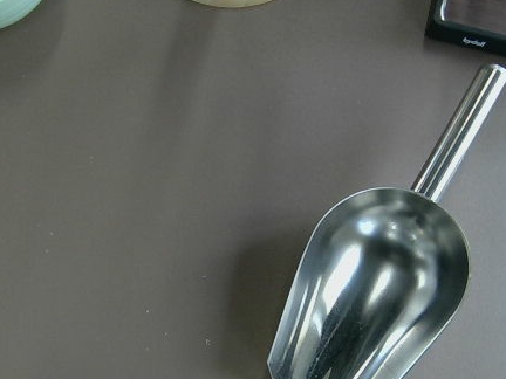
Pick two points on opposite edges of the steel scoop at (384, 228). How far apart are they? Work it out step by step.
Real span ≈ 8.6 cm
Endpoints: (335, 205), (469, 268)
Apparent span = √((469 − 335)² + (268 − 205)²) = 148 px
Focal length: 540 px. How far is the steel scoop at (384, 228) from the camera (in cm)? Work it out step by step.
Distance = focal length × real span / apparent span = 540 × 8.6 / 148 = 31.4 cm
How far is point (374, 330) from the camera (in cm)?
33.3
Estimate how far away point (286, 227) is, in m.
0.364
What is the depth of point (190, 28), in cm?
38.8
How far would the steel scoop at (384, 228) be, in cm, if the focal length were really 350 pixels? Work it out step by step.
Distance = focal length × real span / apparent span = 350 × 8.6 / 148 = 20.3 cm
